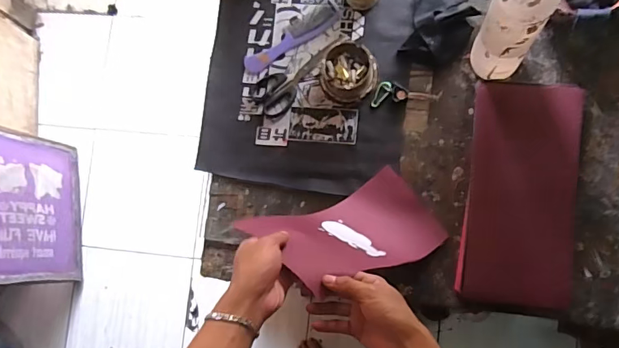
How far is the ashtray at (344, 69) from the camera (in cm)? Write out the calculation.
Edge pixels: (348, 40), (348, 105)
Actual size ≈ 11.2 cm
Apparent size = 105 - 40 = 65 px
Focal length ≈ 450 px
Distance = focal length × actual size / apparent size = 450 × 11.2 / 65 = 77.5 cm
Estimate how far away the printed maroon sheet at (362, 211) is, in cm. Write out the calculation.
Edge pixels: (234, 225), (446, 238)
Actual size ≈ 31.6 cm
Apparent size = √((446 - 234)² + (238 - 225)²) = 212 px
Distance = focal length × actual size / apparent size = 450 × 31.6 / 212 = 67.1 cm
